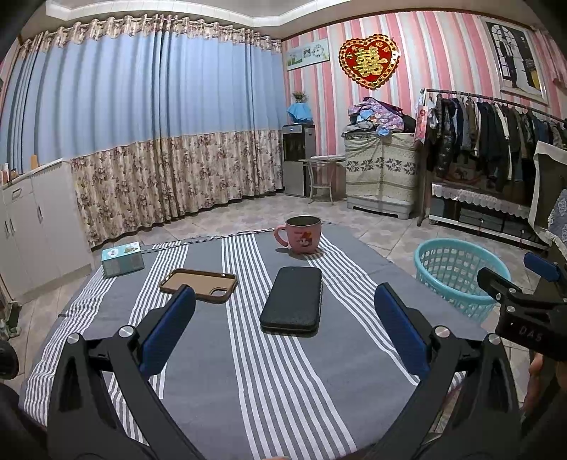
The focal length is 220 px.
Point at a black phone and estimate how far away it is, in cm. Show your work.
Pixel: (292, 301)
Endpoints: (267, 298), (322, 303)
Size in the image = √((322 - 267)² + (303 - 298)²) = 55 px
Physical size ≈ 8.4 cm
Depth = focal length × physical size / size in the image = 220 × 8.4 / 55 = 33.6 cm
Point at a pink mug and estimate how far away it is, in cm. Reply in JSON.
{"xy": [301, 235], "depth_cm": 46.3}
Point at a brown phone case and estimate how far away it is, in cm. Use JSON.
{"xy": [198, 285], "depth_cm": 38.2}
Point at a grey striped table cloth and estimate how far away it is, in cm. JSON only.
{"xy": [248, 372], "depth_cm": 21.1}
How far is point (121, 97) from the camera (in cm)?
148.1
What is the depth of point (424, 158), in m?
1.843
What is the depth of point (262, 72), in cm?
261.3
